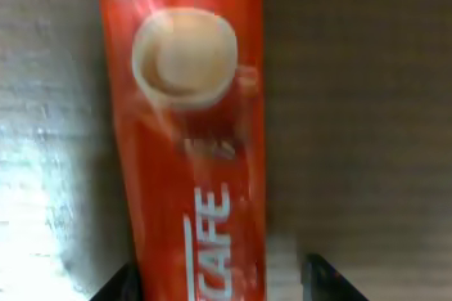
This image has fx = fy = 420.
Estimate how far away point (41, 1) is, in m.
0.078
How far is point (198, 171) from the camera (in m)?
0.077
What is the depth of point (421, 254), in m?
0.101
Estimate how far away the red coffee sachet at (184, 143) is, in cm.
7.8
